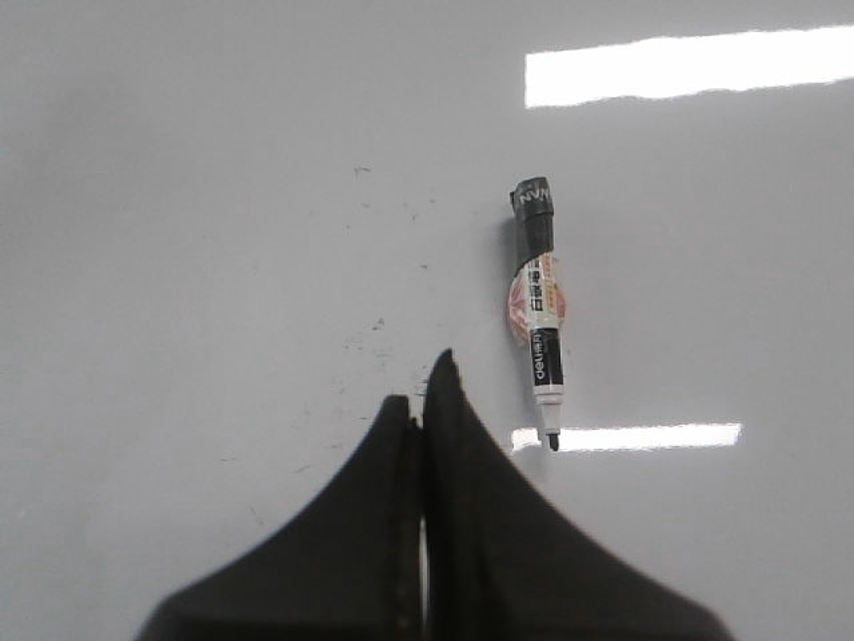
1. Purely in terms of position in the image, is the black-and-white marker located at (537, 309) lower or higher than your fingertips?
higher
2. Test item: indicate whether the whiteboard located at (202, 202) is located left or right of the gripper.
left
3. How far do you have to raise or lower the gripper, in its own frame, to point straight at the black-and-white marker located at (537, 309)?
down by 5.0 cm
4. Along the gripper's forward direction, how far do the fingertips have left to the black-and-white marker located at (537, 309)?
approximately 20.5 cm
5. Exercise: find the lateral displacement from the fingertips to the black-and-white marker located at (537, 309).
right by 5.8 cm
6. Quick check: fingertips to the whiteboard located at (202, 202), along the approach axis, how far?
approximately 27.9 cm
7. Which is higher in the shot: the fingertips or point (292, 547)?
the fingertips
